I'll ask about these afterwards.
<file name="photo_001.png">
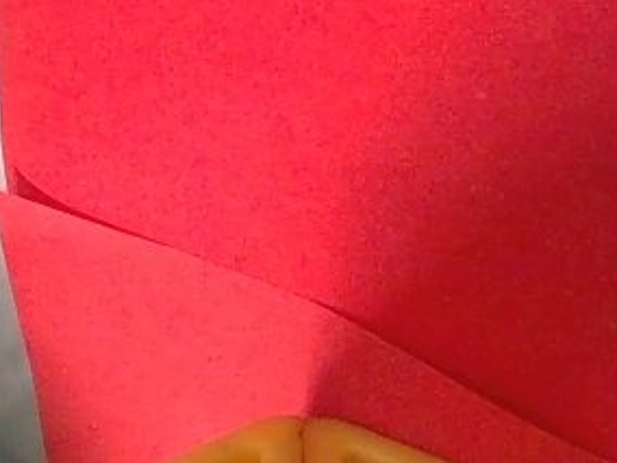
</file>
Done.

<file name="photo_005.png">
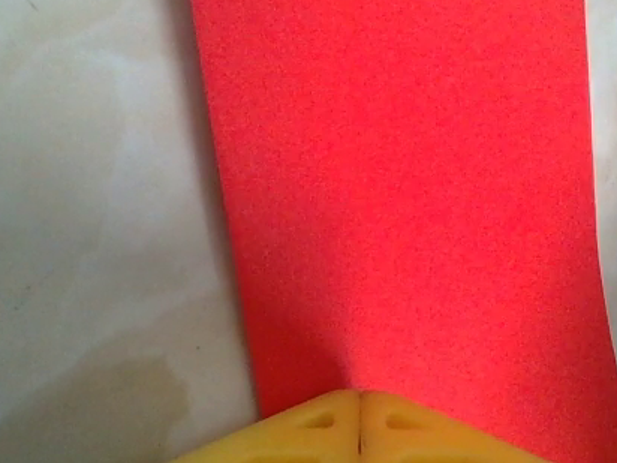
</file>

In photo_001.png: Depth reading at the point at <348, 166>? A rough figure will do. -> About 8 cm.
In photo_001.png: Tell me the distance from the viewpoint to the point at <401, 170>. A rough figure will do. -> It's roughly 8 cm from the lens.
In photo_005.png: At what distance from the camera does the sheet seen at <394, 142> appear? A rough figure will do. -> Around 9 cm.
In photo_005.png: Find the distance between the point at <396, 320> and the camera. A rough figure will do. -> It's 10 cm away.
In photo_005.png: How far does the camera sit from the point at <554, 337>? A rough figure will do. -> About 13 cm.
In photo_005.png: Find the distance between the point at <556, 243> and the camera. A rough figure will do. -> Roughly 13 cm from the viewpoint.
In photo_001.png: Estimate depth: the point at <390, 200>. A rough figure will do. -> 8 cm, roughly.
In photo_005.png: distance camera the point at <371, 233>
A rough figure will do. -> That's 9 cm.
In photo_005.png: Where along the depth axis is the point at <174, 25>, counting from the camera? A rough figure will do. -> Maybe 7 cm.
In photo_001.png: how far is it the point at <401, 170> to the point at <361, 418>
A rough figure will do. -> approx 3 cm
